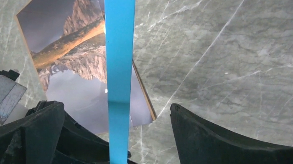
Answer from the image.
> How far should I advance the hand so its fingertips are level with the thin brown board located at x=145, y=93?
Approximately 15.0 cm.
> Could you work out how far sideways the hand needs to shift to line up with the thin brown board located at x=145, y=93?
5.1 cm to the right.
